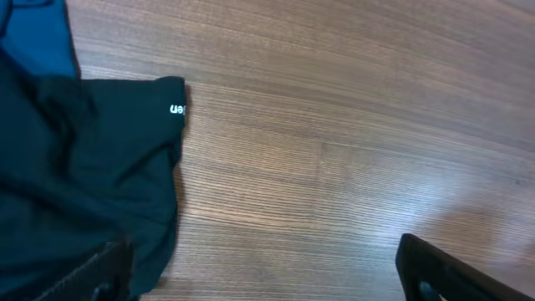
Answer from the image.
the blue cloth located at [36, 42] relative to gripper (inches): 8.1 to the left, 2.1 up, 7.3 forward
